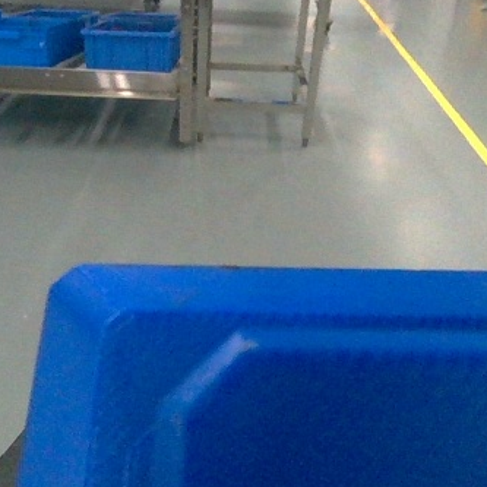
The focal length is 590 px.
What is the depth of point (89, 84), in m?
2.28
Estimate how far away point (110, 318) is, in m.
0.07
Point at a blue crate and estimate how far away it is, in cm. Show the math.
Pixel: (119, 51)
Opposite edges: (85, 42), (179, 42)
Size in the image = 179 - 85 = 94 px
Actual size ≈ 35.6 cm
Depth = focal length × actual size / size in the image = 590 × 35.6 / 94 = 223.4 cm
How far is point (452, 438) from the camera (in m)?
0.06
